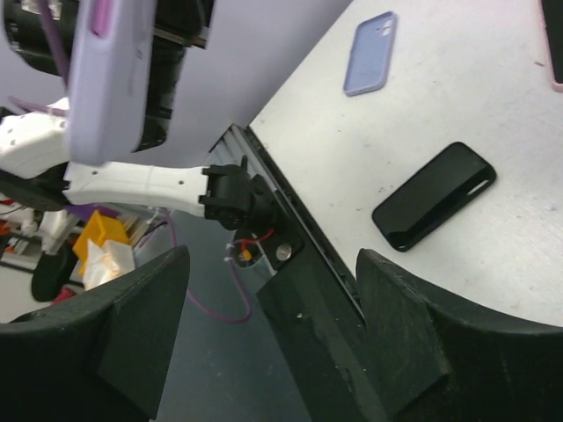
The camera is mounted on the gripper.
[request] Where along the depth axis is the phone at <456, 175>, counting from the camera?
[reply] approx. 42.1 cm
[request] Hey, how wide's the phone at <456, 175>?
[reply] approx. 7.3 cm
